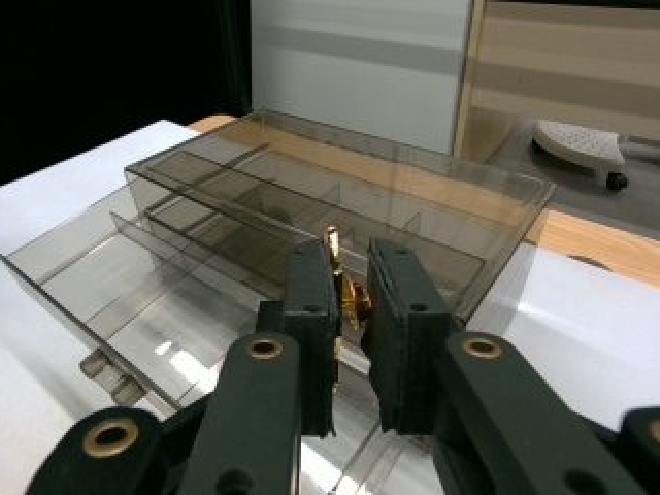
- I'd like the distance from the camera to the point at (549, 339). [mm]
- 301 millimeters
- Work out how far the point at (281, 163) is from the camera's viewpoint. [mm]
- 379 millimeters
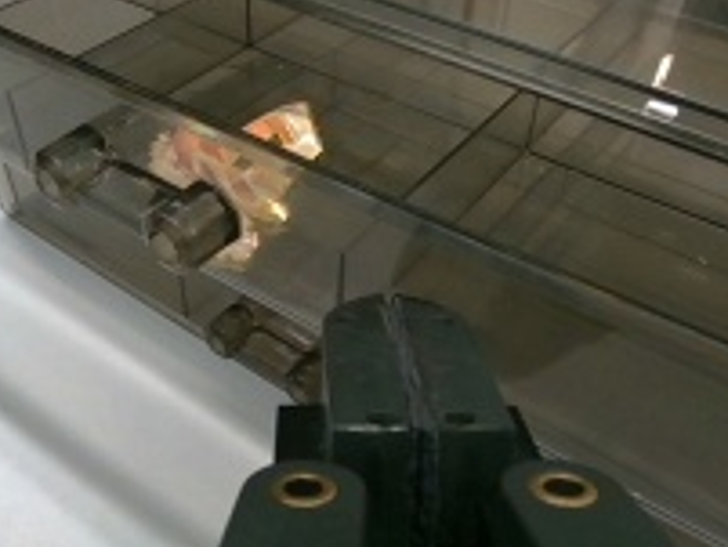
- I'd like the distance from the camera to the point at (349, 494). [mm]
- 68 millimeters
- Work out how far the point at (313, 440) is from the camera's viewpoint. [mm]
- 84 millimeters
